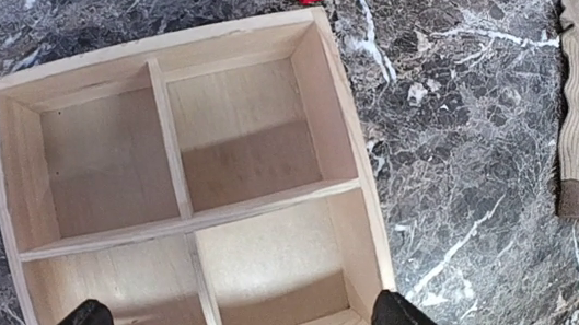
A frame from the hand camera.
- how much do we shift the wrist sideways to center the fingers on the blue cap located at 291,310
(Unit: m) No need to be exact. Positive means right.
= no blue cap in this image
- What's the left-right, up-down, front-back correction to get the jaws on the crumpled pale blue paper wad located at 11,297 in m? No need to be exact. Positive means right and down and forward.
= no crumpled pale blue paper wad visible
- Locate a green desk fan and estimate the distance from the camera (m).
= can't see any green desk fan
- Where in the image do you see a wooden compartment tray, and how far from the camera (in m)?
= 337,108, 0.16 meters
